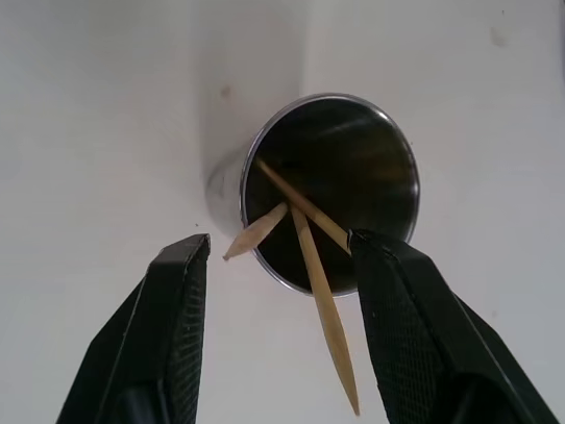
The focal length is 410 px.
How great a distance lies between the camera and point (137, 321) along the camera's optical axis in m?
0.06

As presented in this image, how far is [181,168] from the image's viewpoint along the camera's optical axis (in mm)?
208

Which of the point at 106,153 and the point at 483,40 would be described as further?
the point at 483,40

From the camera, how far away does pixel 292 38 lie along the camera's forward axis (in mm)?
231

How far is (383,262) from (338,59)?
0.19m

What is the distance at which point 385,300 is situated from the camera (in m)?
0.08

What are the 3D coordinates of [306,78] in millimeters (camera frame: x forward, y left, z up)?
(234, -14, 76)

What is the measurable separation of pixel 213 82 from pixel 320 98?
85mm

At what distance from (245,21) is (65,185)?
0.416 ft

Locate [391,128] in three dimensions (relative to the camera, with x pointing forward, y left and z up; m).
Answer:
(0.160, -0.042, 0.032)

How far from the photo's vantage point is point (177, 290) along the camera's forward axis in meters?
0.07

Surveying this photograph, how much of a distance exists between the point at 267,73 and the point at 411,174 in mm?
105

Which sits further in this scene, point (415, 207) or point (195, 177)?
point (195, 177)

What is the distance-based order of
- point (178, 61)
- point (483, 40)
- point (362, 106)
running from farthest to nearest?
point (483, 40) > point (178, 61) > point (362, 106)

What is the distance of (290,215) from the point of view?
0.18 meters

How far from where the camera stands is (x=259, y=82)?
0.733ft

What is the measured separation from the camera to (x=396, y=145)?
0.16m

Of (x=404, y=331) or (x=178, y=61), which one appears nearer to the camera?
(x=404, y=331)

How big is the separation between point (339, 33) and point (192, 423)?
0.739 feet

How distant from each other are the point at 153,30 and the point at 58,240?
113mm

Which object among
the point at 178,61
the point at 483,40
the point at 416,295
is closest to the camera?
the point at 416,295

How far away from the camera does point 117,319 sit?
66 mm

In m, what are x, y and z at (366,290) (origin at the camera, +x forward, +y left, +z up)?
(0.092, -0.018, -0.017)
